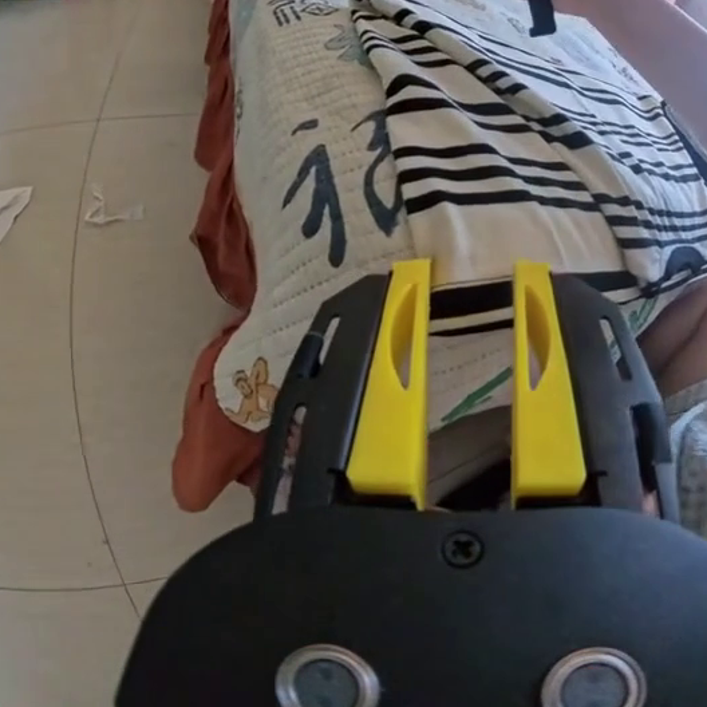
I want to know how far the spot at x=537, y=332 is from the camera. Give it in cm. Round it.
About 9 cm

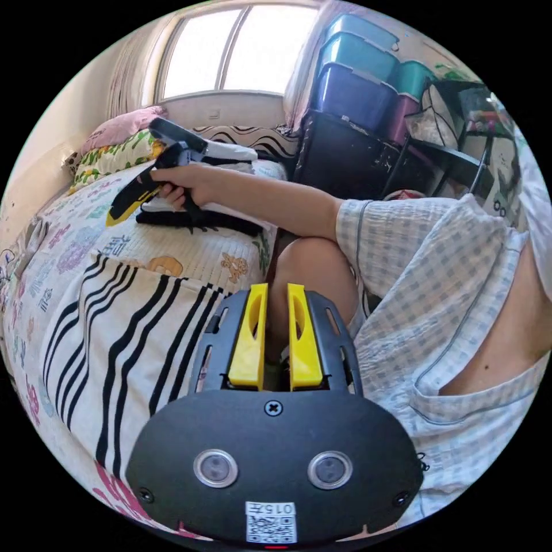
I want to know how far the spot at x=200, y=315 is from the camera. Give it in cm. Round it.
About 20 cm

